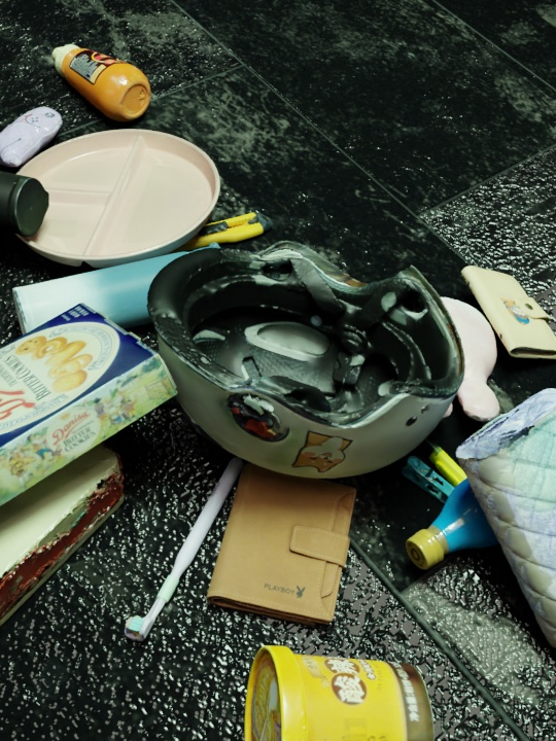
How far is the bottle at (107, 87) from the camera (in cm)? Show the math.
Edges: (56, 47), (141, 115)
Real size parallel to the image plane ≈ 13.2 cm
Size in the image = √((141 - 56)² + (115 - 47)²) = 109 px
Focal length ≈ 940 px
Depth = focal length × real size / size in the image = 940 × 13.2 / 109 = 113.8 cm
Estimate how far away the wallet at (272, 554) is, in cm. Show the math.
Edges: (298, 479), (268, 616)
Real size parallel to the image plane ≈ 12.1 cm
Size in the image = √((298 - 268)² + (616 - 479)²) = 140 px
Depth = focal length × real size / size in the image = 940 × 12.1 / 140 = 81.2 cm
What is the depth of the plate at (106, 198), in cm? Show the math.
Edges: (24, 239), (213, 208)
Real size parallel to the image plane ≈ 20.7 cm
Size in the image = √((213 - 24)² + (239 - 208)²) = 192 px
Depth = focal length × real size / size in the image = 940 × 20.7 / 192 = 101.3 cm
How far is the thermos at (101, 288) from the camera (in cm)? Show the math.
Edges: (12, 290), (189, 252)
Real size parallel to the image plane ≈ 17.9 cm
Size in the image = √((189 - 12)² + (290 - 252)²) = 181 px
Depth = focal length × real size / size in the image = 940 × 17.9 / 181 = 93.0 cm
